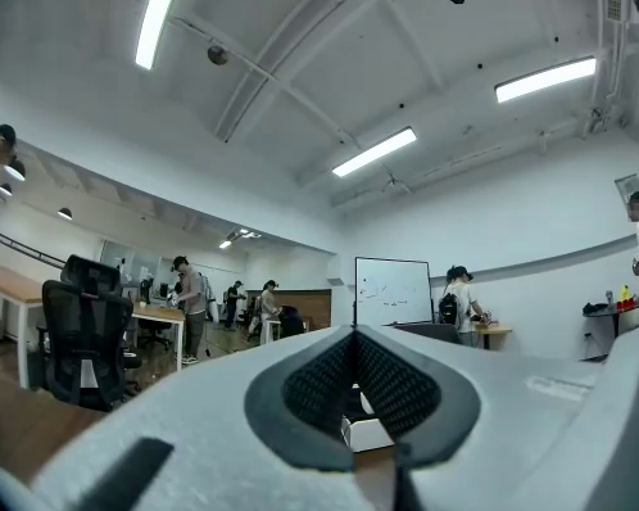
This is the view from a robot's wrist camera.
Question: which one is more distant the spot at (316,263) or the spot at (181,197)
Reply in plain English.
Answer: Between the spot at (181,197) and the spot at (316,263), the one that lies farther from the camera is the spot at (316,263).

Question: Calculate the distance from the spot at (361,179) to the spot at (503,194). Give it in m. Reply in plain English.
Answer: The direct distance between the spot at (361,179) and the spot at (503,194) works out to 2.37 m.

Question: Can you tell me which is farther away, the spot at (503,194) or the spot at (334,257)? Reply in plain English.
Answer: Between the spot at (503,194) and the spot at (334,257), the more distant from the lens is the spot at (334,257).

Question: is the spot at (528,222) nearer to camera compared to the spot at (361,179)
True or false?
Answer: true

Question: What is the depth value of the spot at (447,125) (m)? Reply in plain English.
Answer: From the lens, the spot at (447,125) is about 1.85 m away.

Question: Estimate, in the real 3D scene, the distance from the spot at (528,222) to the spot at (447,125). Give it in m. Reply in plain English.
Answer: The spot at (447,125) lies at a distance from the spot at (528,222) of about 1.70 m.

